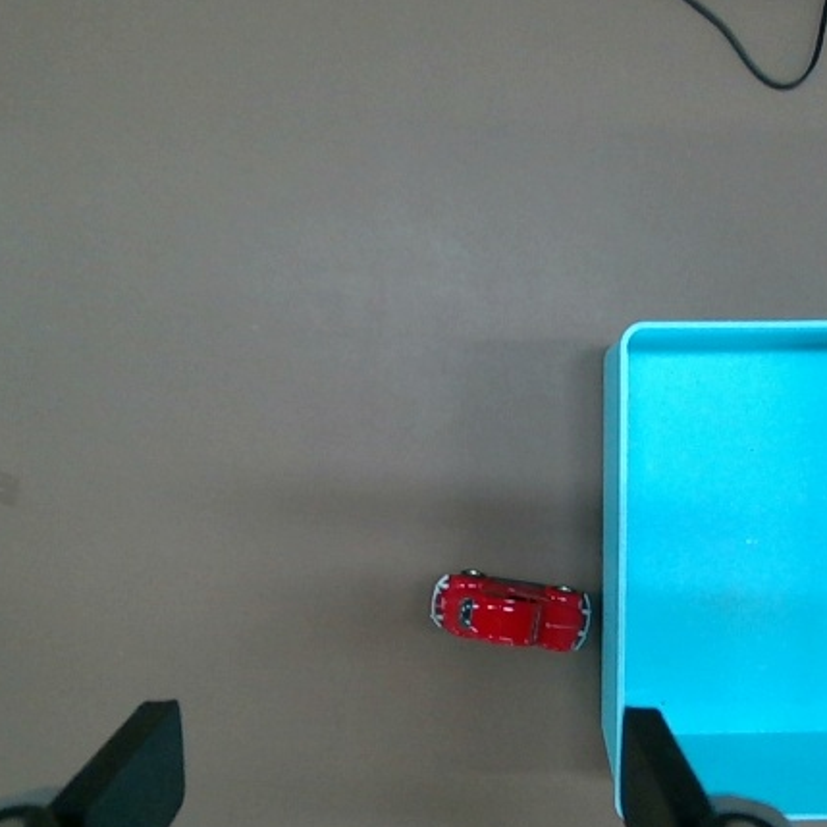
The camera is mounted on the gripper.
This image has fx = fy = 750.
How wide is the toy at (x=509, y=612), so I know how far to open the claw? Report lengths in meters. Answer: 0.046 meters
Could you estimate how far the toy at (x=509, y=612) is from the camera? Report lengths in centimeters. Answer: 52.6 centimeters
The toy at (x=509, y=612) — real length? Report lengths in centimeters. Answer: 11.7 centimeters
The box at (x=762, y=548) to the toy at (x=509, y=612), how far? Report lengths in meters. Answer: 0.198 meters
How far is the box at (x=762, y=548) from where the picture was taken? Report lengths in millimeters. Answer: 558 millimeters
